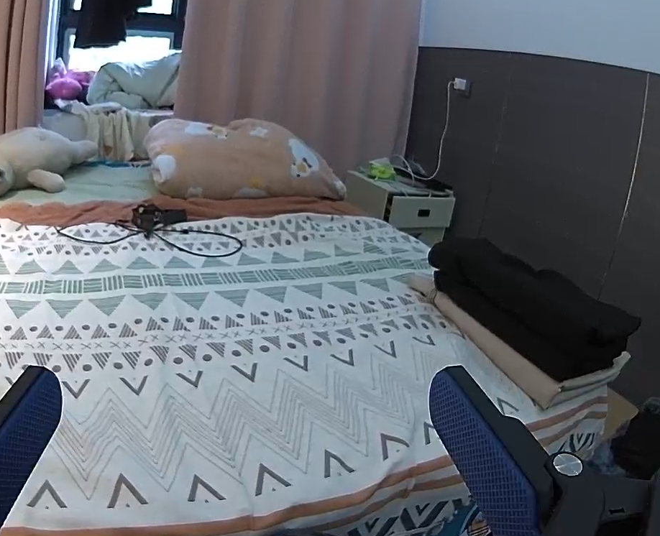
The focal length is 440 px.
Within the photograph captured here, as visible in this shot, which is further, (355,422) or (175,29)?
(175,29)

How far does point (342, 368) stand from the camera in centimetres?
67.3

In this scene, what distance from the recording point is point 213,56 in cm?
177.4

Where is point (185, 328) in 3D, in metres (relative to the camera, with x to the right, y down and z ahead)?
(-0.237, 0.104, 0.708)

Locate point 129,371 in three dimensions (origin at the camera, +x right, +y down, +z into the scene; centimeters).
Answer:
(-27.8, 15.2, 57.3)

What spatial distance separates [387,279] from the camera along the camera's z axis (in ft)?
3.410

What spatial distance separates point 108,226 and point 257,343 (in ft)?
2.029

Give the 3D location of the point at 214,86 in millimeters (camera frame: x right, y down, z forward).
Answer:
(-501, -823, 1839)

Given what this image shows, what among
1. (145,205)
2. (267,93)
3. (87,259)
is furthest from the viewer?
(267,93)

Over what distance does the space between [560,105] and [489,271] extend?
1294mm

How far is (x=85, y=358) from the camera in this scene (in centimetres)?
57.4

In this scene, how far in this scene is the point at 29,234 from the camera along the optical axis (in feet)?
3.036

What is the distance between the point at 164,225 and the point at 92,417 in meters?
0.735

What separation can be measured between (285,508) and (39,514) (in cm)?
25.4

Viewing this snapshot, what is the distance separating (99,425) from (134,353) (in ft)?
0.554

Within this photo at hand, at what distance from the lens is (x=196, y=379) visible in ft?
1.923

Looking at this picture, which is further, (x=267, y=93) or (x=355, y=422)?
(x=267, y=93)

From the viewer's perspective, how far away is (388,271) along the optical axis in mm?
1072

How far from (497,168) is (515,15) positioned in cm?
75.4

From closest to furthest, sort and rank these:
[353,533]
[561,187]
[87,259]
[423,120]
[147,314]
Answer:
1. [353,533]
2. [147,314]
3. [87,259]
4. [561,187]
5. [423,120]

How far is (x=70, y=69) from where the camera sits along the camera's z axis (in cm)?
218.6

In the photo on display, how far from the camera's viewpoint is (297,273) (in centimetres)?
100.5

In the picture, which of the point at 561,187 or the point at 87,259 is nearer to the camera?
the point at 87,259
